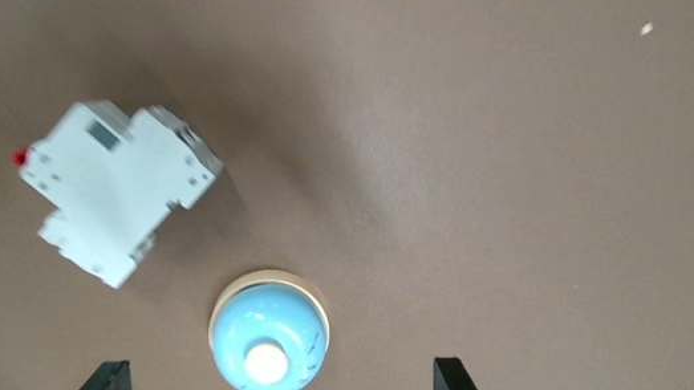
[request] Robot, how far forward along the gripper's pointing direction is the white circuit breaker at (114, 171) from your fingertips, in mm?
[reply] 71 millimetres
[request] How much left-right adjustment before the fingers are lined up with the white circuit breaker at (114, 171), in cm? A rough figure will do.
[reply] left: 8 centimetres
